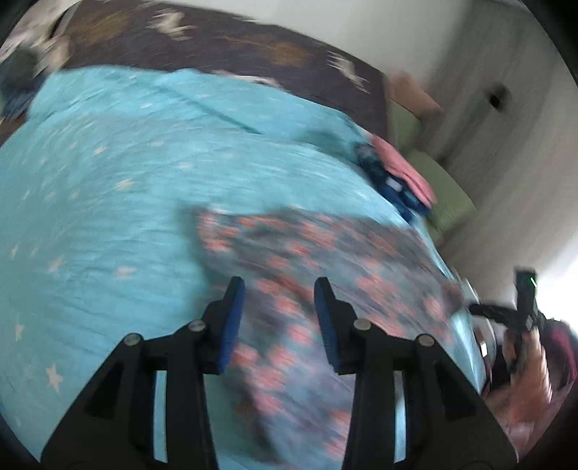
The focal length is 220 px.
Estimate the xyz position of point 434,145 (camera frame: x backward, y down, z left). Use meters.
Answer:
(-1.179, -0.580, -1.080)

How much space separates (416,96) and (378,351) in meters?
1.593

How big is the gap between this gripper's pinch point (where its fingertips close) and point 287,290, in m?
0.086

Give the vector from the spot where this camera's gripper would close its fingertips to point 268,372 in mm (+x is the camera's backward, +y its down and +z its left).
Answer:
(-15, 77, 8)

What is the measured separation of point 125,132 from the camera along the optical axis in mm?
350

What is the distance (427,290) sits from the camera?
281 millimetres

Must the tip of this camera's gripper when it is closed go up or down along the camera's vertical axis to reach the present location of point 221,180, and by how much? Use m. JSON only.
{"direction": "up", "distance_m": 0.107}

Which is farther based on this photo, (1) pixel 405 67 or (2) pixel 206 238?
(1) pixel 405 67

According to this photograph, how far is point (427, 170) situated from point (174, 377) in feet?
4.628

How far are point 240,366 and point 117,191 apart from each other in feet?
0.875

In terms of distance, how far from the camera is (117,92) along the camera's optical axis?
0.495 m

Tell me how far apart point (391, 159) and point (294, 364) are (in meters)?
0.554

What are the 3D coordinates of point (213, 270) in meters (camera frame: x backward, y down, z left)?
(-0.216, 0.043, 0.066)

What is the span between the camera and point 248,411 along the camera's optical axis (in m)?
0.125

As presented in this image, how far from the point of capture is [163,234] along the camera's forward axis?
0.224m

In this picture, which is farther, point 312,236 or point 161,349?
point 312,236

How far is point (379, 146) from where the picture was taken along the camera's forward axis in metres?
0.599

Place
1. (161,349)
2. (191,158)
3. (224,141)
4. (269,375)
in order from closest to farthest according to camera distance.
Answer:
(161,349) → (269,375) → (191,158) → (224,141)

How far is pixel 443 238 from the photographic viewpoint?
1115 mm

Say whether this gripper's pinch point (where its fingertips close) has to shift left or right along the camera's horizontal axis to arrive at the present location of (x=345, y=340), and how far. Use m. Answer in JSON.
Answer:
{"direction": "right", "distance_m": 0.026}

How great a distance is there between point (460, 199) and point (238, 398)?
1.270 m

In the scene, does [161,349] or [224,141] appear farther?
[224,141]

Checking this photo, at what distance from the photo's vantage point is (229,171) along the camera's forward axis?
0.347m

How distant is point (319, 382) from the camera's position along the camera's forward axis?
0.153 m

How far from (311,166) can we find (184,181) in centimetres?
28.0

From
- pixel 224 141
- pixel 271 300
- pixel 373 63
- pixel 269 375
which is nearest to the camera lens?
pixel 269 375

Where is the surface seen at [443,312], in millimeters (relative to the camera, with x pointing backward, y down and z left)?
(-258, 131, -257)
